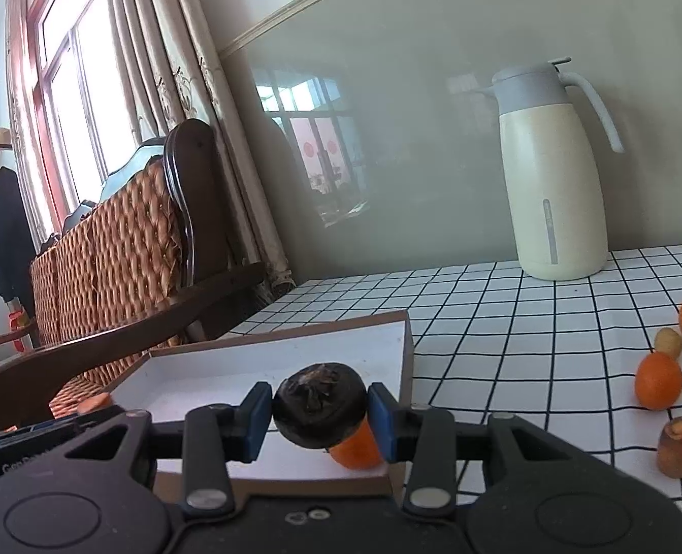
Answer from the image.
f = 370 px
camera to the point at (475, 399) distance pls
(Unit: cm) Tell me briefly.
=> Around 27.0 cm.
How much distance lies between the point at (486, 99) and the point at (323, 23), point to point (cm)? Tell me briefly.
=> roughly 33.6 cm
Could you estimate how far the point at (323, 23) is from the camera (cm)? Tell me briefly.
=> About 60.1 cm from the camera.
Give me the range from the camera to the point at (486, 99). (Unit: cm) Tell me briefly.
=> Around 51.8 cm.
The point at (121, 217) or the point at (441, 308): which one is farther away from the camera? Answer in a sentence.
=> That would be the point at (121, 217).
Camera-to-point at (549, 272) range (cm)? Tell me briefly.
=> About 42.7 cm.
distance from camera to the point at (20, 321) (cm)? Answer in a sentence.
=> The depth is 171.0 cm.
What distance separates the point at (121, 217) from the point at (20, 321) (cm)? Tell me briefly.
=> About 175.0 cm apart.
